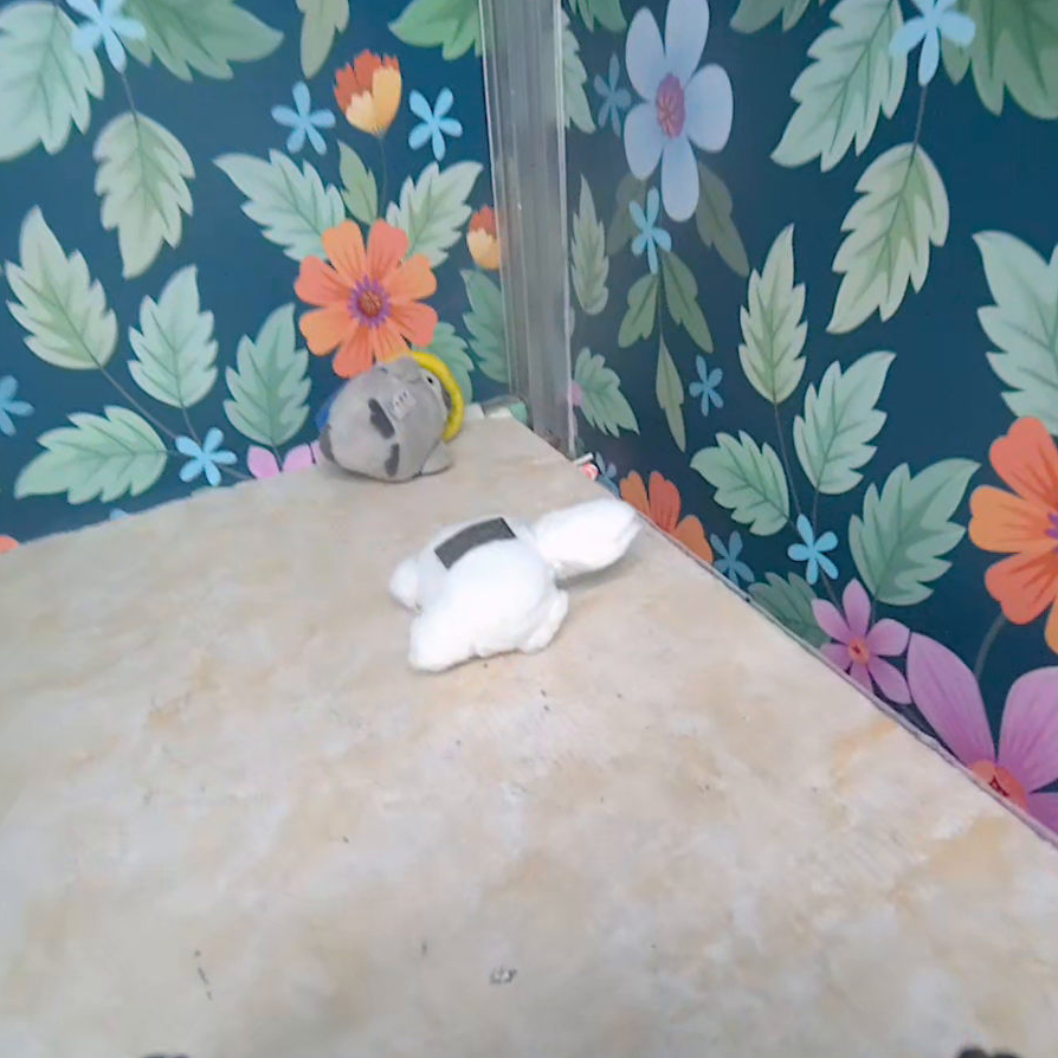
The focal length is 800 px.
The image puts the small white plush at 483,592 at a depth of 32.7 cm.
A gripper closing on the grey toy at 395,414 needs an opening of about 7.4 cm.
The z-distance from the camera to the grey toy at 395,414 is 44.4 cm.
